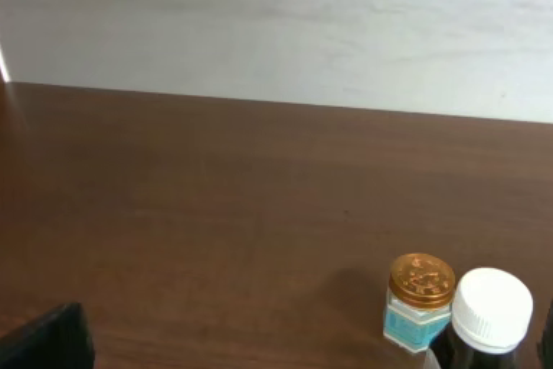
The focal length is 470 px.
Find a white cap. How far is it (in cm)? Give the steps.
Position in the image: (494, 303)
Edges: (480, 351), (502, 272)
Apparent span = sqrt((502 - 480)^2 + (351 - 272)^2) = 82 px
True span ≈ 3.4 cm
Depth = focal length * true span / apparent span = 470 * 3.4 / 82 = 19.5 cm
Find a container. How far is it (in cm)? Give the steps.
Position in the image: (421, 287)
Edges: (412, 352), (426, 253)
Apparent span = sqrt((426 - 412)^2 + (352 - 253)^2) = 100 px
True span ≈ 6.1 cm
Depth = focal length * true span / apparent span = 470 * 6.1 / 100 = 28.7 cm
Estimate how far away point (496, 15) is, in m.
0.555
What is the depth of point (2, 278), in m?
0.341
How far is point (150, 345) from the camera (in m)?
0.295
